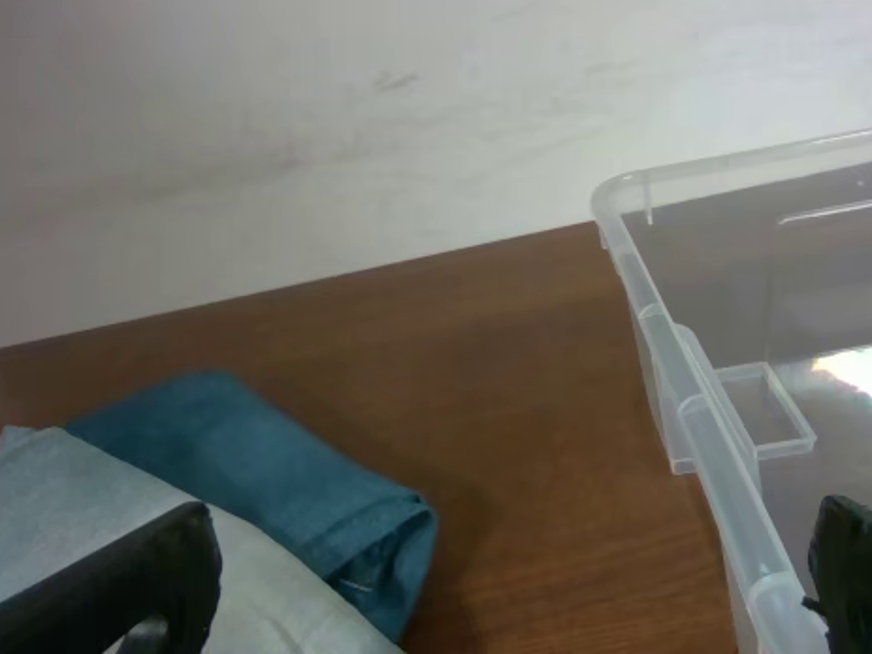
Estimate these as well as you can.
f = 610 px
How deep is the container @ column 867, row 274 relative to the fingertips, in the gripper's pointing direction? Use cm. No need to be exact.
Close to 25 centimeters.
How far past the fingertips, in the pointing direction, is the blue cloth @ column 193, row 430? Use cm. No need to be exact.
Around 21 centimeters to go.
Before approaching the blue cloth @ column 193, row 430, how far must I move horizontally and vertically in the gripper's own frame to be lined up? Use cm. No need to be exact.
Move 18 centimeters left and 14 centimeters down.
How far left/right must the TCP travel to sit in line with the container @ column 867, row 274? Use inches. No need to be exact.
From here, 8 inches right.
